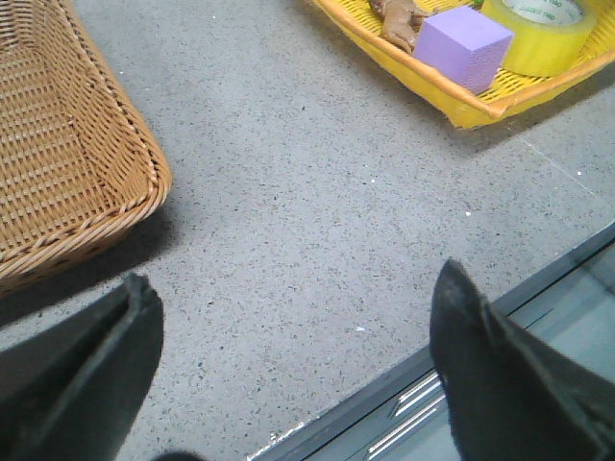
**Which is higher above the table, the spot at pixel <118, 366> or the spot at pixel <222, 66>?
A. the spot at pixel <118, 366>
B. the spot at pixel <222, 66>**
A

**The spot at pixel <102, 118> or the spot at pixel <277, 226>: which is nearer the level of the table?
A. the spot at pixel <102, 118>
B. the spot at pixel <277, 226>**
B

